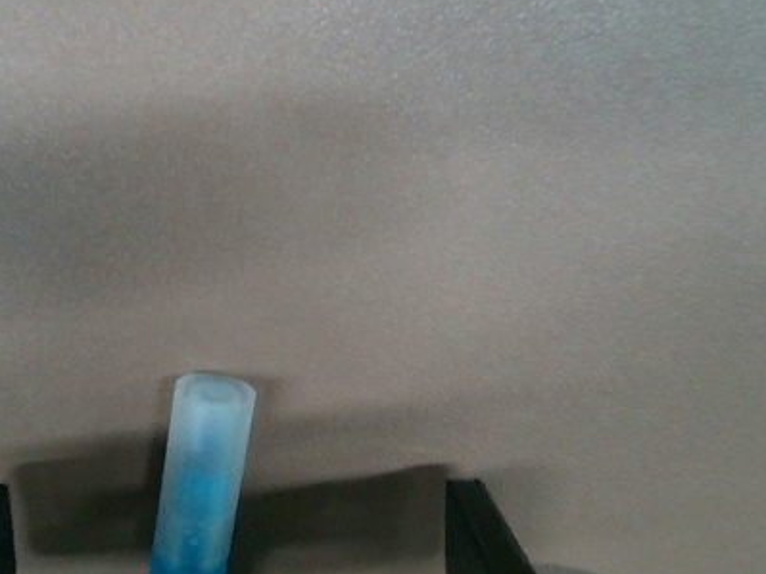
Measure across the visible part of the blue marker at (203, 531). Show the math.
True size ≈ 1.5 cm
Edge pixels: (155, 525), (232, 536)
Apparent size = √((232 − 155)² + (536 − 525)²) = 78 px
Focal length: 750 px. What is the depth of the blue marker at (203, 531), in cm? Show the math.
Depth = focal length × true size / apparent size = 750 × 1.5 / 78 = 14.4 cm
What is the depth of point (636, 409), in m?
0.14
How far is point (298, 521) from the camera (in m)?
0.15
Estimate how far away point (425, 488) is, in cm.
14.7
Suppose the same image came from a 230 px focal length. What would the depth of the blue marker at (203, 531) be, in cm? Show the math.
Depth = focal length × true size / apparent size = 230 × 1.5 / 78 = 4.4 cm
